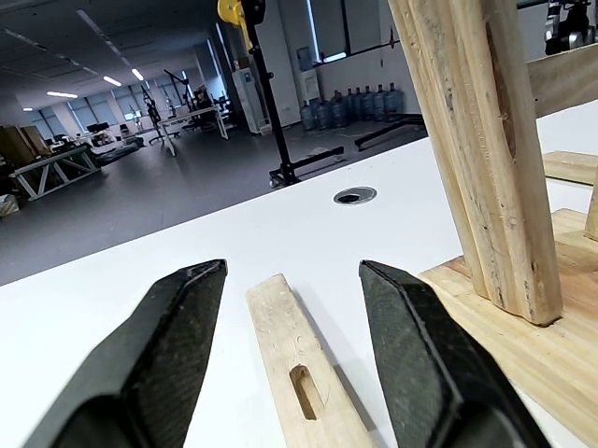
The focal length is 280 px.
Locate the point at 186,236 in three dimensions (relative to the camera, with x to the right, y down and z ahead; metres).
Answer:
(-0.165, -0.011, 0.414)

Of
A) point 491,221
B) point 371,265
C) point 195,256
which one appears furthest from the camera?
point 195,256

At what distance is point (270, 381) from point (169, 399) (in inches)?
4.43

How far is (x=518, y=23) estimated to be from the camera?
95 mm

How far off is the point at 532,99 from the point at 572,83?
0.04 meters

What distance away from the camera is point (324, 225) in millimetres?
346

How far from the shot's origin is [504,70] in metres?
0.10

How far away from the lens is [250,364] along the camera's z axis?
201 millimetres

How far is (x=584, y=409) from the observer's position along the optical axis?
0.383 ft

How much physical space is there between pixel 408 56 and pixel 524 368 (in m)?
0.15

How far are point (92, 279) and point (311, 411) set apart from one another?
13.92 inches

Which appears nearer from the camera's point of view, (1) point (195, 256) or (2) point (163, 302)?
(2) point (163, 302)

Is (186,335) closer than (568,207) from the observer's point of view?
Yes

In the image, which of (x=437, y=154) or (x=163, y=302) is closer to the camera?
(x=163, y=302)

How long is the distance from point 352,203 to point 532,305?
0.838ft

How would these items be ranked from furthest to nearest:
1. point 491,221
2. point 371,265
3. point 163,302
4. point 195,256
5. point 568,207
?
point 195,256 → point 568,207 → point 491,221 → point 371,265 → point 163,302

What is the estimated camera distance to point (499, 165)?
0.374 ft

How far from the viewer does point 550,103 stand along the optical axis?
0.12 metres

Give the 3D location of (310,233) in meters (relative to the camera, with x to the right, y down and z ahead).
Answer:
(0.013, -0.012, 0.338)

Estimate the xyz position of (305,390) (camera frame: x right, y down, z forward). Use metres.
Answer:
(0.003, 0.082, 0.158)

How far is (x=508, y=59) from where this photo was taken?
0.10m

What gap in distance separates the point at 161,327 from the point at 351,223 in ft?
0.96

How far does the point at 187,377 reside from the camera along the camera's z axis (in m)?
0.07
